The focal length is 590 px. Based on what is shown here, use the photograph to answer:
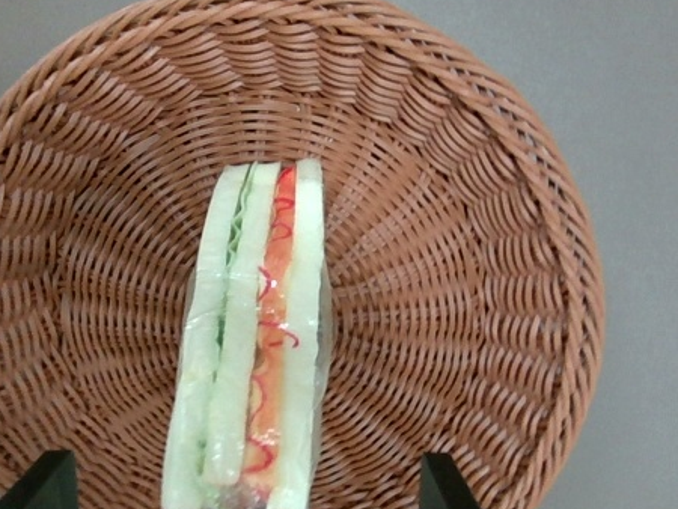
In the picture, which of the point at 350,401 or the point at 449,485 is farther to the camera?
the point at 350,401

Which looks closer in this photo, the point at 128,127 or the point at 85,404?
the point at 128,127

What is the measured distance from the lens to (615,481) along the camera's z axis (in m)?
0.328

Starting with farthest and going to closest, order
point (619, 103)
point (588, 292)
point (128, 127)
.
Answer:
point (619, 103), point (128, 127), point (588, 292)

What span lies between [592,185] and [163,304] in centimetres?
22.2

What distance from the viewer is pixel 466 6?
28.2cm

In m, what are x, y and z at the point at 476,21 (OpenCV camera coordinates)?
(0.064, -0.109, 0.283)

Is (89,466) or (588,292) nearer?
(588,292)

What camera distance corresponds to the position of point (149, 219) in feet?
0.926

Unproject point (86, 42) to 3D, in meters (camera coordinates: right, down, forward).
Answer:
(-0.100, -0.084, 0.227)

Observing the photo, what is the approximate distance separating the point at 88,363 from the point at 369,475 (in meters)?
0.160

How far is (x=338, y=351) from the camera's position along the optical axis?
29.9cm

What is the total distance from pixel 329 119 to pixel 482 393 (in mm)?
156

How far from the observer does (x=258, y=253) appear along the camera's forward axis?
231mm

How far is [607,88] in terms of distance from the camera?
0.291 metres

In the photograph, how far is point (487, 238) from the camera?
289mm

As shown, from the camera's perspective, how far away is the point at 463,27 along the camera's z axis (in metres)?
0.283

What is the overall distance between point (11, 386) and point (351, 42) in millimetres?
224

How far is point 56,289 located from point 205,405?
138mm

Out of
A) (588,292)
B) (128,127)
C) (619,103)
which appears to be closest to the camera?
(588,292)

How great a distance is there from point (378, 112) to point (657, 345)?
19.1 cm

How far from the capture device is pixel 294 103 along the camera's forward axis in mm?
278

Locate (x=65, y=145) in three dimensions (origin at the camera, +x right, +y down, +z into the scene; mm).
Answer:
(-123, -49, 255)
